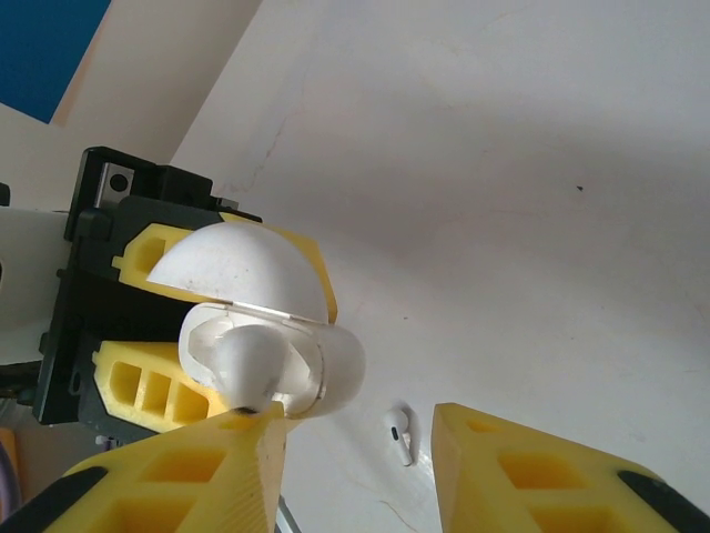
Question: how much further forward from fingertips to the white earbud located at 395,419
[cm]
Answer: About 12.5 cm.

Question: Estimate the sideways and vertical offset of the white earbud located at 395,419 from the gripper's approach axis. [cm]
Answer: 2.3 cm to the right, 12.8 cm down.

